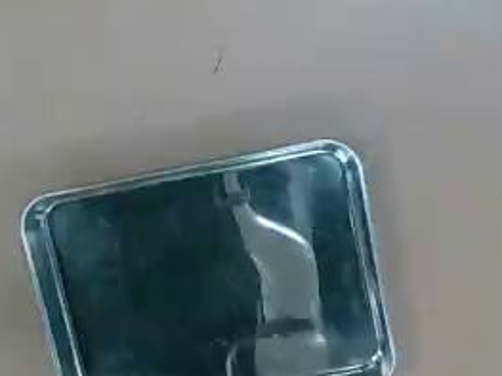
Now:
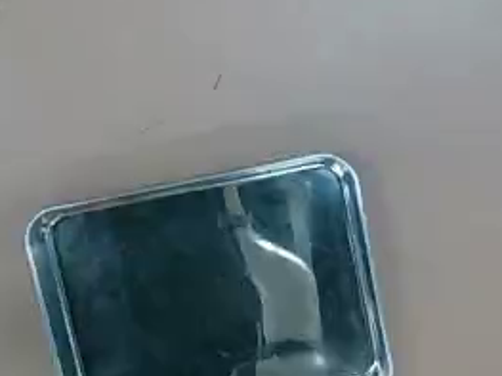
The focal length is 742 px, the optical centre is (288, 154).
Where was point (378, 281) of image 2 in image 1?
[381, 268]
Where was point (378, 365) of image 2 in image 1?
[381, 354]
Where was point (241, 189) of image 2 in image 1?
[241, 175]
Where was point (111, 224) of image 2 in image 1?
[109, 210]
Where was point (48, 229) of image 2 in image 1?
[44, 216]
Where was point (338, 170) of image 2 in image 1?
[342, 156]
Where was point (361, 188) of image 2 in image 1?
[364, 173]
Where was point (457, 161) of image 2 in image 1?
[462, 146]
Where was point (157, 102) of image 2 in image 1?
[155, 85]
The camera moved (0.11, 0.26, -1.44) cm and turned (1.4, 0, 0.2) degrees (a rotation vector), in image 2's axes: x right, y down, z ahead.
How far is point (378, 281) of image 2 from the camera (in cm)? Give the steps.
Match in image 1: (381, 268)
Lens distortion: small
Corrected for the turn = (381, 268) rotated by (-1.4, 0, -0.2) degrees = (382, 286)
Disparity in y = 286 - 281 = 5 px, too small to triangulate
Estimated depth ≈ 60.1 cm
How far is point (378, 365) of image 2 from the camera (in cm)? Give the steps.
Match in image 1: (381, 354)
Lens distortion: small
Corrected for the turn = (381, 354) rotated by (-1.4, 0, -0.2) degrees = (382, 373)
Disparity in y = 373 - 365 = 8 px, too small to triangulate
Estimated depth ≈ 60.4 cm
